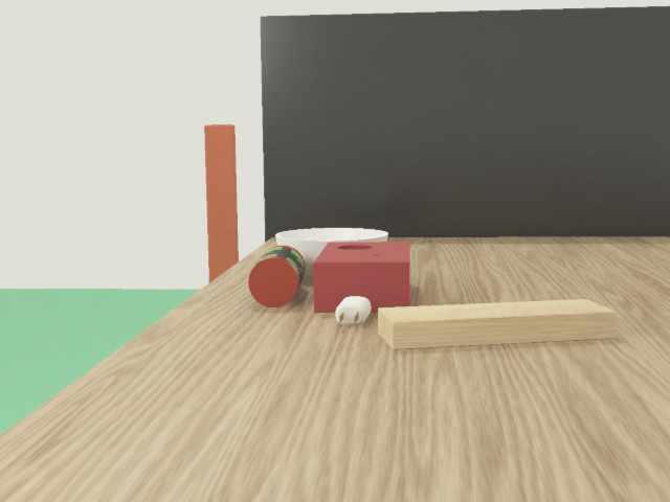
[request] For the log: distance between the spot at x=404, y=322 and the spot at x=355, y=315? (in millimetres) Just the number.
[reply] 81
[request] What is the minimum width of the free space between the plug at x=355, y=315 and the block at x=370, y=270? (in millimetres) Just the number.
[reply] 18
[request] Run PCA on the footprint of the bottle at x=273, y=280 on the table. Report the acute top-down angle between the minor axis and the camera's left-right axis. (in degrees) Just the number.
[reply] 2
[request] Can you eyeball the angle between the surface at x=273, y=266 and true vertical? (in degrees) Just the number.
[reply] 0
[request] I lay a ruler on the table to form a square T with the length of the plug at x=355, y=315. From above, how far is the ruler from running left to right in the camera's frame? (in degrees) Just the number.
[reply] 10
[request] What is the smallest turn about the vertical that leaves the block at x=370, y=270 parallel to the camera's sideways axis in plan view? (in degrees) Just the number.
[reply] 85
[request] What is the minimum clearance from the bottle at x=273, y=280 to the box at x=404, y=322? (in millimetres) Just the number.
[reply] 139
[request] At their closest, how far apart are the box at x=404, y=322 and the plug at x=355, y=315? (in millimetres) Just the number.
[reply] 24
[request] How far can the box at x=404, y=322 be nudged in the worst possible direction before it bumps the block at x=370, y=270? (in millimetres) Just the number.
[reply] 80
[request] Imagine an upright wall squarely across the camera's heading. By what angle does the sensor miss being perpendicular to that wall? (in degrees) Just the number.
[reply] 82
